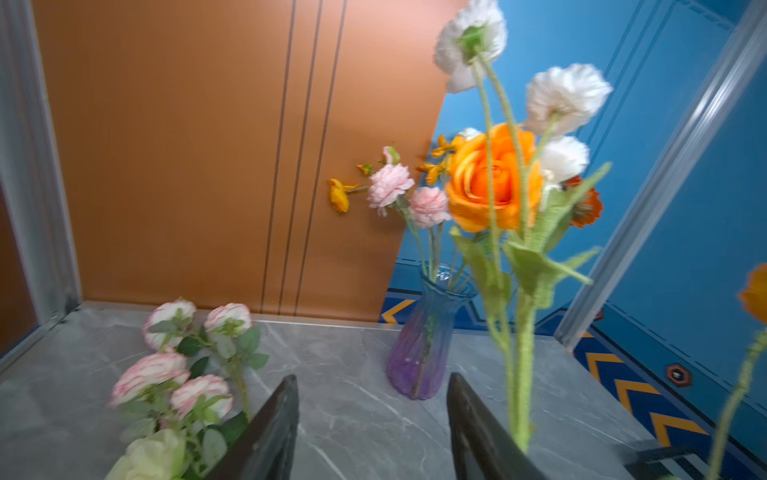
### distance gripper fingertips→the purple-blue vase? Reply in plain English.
Measured from the fingertips, the purple-blue vase is 0.402 m away.

